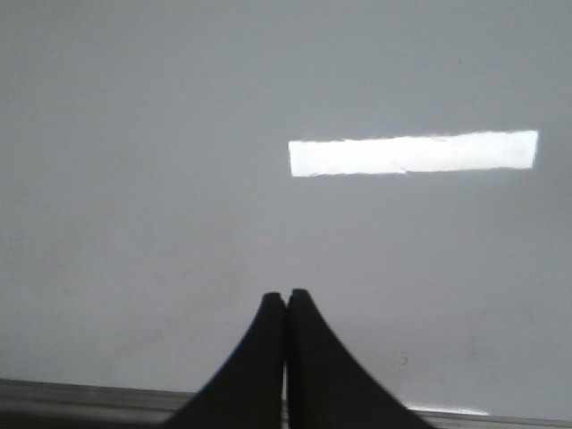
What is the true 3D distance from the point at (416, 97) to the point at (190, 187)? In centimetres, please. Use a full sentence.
The real-world distance between the point at (416, 97) and the point at (190, 187) is approximately 16.9 centimeters.
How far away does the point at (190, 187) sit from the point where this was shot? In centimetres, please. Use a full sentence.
Looking through the camera, the point at (190, 187) is about 31.1 centimeters away.
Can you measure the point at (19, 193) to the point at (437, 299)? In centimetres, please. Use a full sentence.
From the point at (19, 193) to the point at (437, 299) it is 31.2 centimeters.
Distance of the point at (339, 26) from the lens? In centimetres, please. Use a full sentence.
The distance from the camera to the point at (339, 26) is 33.0 centimeters.
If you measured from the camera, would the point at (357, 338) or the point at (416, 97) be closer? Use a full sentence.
In the comparison between the point at (357, 338) and the point at (416, 97), the closer to the camera is the point at (357, 338).
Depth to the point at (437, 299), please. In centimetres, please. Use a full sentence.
Measured from the camera, the point at (437, 299) is 25.9 centimeters away.
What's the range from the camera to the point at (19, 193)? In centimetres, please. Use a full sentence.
Looking through the camera, the point at (19, 193) is about 33.9 centimeters away.
